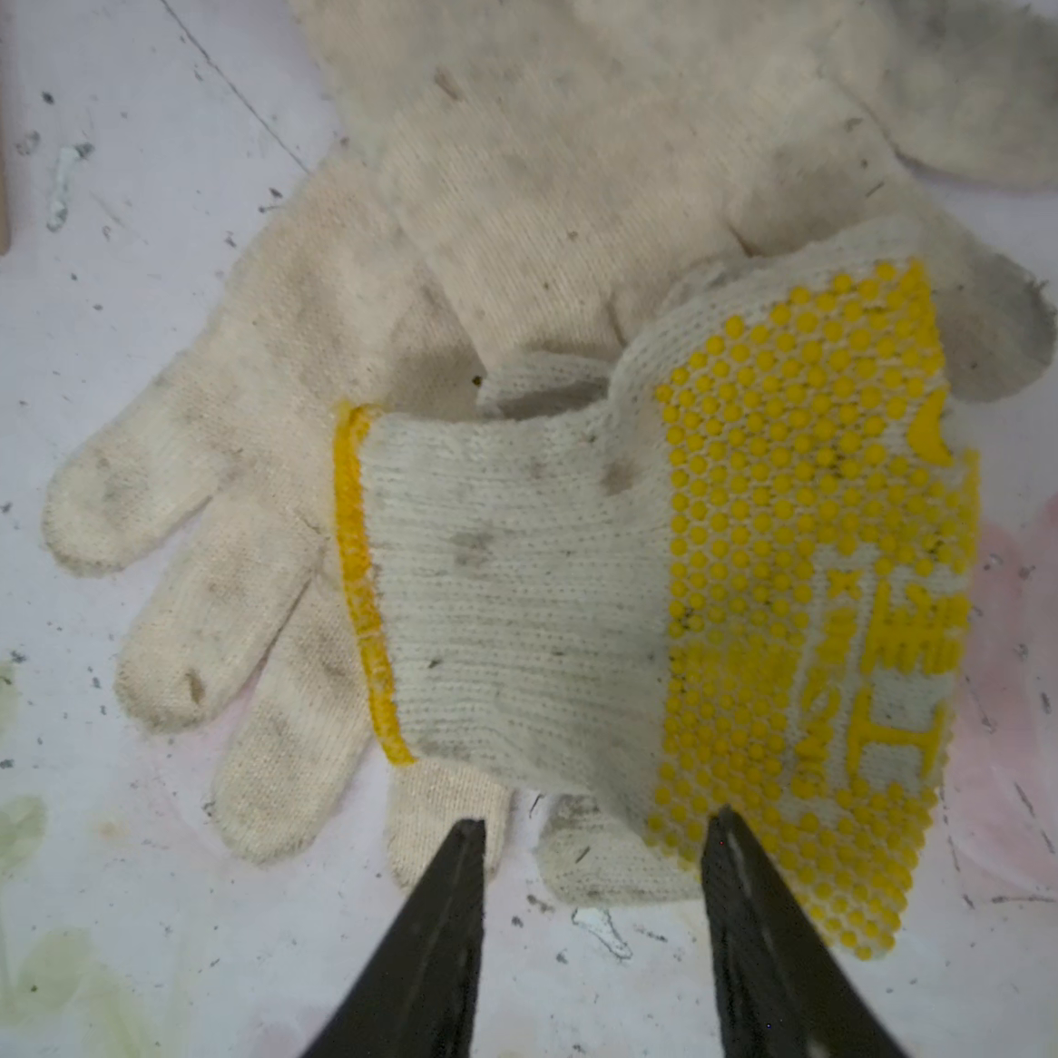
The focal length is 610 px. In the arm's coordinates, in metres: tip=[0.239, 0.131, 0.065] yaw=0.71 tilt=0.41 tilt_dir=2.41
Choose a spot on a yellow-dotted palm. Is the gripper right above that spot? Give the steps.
Yellow-dotted palm: pixel (654, 583)
Where the gripper would land: (599, 774)
Gap right in the image ≈ 0.010 m
Gap up in the image ≈ 0.036 m
Image right, in the arm's axes = (cos(yaw), sin(yaw)) = (cos(0.71), sin(0.71)) = (0.758, 0.652)
Image up, in the arm's axes = (-sin(yaw), cos(yaw)) = (-0.652, 0.758)
Move = gap right · image right + gap up · image up = 0.010 · (0.758, 0.652) + 0.036 · (-0.652, 0.758) = (-0.016, 0.034) m
Target = tip + move = (0.239, 0.131) + (-0.016, 0.034) = (0.223, 0.165) m
Length of the move = √((-0.016)² + 0.034²) = 0.038 m
Lined up (within 0.02 m)? 0.038 ≥ 0.02, so no
